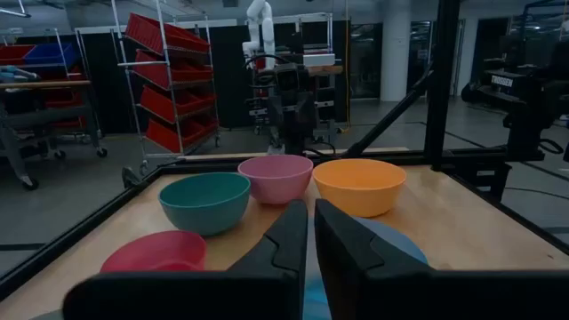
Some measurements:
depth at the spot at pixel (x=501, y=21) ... 15.2 ft
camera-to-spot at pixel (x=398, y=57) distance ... 16.6 ft
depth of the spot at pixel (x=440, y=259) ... 1.3 ft
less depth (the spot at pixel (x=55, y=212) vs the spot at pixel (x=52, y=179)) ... The spot at pixel (x=55, y=212)
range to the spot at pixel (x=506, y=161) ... 2.5 ft
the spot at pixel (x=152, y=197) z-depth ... 2.1 ft
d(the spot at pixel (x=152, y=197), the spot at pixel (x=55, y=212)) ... 7.6 ft
